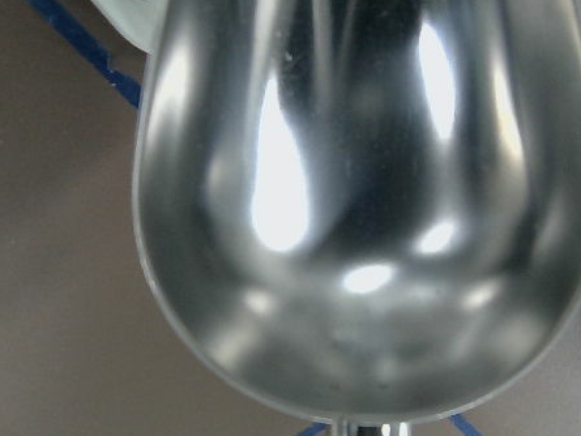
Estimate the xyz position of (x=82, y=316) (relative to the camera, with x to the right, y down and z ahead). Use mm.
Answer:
(-119, 57, 349)

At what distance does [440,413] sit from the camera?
0.137 meters

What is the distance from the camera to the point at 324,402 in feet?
0.440

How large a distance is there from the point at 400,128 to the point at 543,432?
388 millimetres

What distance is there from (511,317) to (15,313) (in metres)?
0.290

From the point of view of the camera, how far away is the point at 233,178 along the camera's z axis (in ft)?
0.502

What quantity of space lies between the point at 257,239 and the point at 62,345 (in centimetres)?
25.3

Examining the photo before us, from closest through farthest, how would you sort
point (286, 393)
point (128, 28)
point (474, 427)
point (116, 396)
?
point (286, 393)
point (128, 28)
point (116, 396)
point (474, 427)

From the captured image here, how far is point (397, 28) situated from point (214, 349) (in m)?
0.092

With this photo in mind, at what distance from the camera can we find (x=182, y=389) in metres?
0.387

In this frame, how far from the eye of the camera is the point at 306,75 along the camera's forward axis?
6.05 inches

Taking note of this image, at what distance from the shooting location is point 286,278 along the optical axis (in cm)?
14.9

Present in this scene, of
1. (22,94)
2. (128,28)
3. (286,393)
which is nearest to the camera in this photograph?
(286,393)

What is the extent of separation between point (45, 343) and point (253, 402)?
136 millimetres

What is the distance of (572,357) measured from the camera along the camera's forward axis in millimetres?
408

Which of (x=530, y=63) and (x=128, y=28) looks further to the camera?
(x=128, y=28)

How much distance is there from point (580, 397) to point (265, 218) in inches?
14.93

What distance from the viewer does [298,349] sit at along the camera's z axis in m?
0.143

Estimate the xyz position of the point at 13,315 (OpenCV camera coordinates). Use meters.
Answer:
(-0.156, 0.055, 0.344)

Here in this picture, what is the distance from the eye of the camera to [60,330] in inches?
13.90

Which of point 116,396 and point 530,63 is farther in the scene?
point 116,396

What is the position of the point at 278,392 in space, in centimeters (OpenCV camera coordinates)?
(-0.3, 4.1, 13.9)

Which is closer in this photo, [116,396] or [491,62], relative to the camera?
[491,62]
